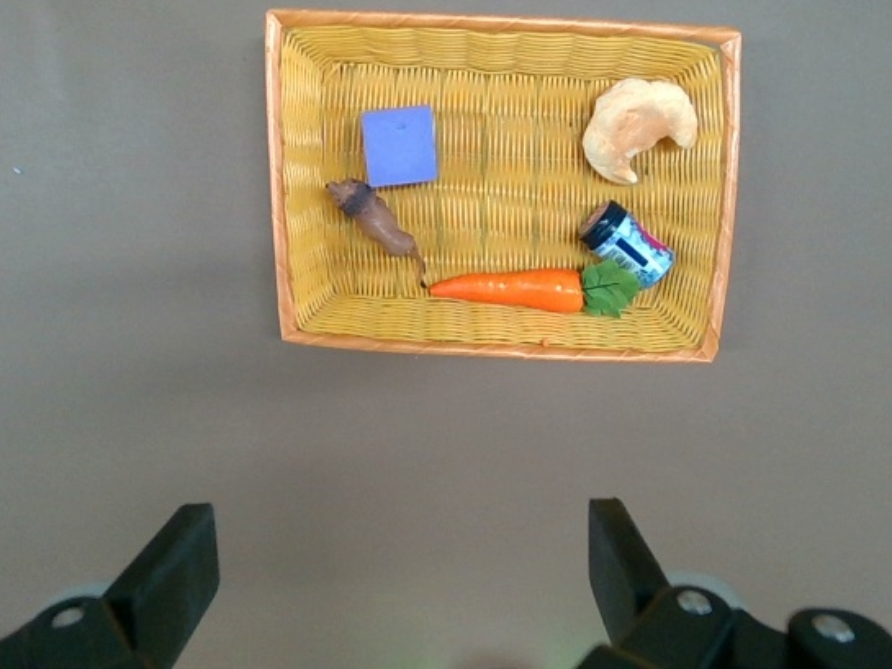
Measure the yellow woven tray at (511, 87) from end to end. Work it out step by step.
Actual size ≈ 39.7 cm
Edge pixels: (271, 179), (733, 194)
Apparent size = √((733 − 271)² + (194 − 179)²) = 462 px
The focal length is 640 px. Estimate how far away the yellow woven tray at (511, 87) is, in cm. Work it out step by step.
Distance from the camera = focal length × actual size / apparent size = 640 × 39.7 / 462 = 55.0 cm
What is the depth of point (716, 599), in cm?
10.4
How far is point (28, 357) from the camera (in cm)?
63.2
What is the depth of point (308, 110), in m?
0.570
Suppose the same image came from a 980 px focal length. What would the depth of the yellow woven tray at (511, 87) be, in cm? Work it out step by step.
Distance from the camera = focal length × actual size / apparent size = 980 × 39.7 / 462 = 84.2 cm
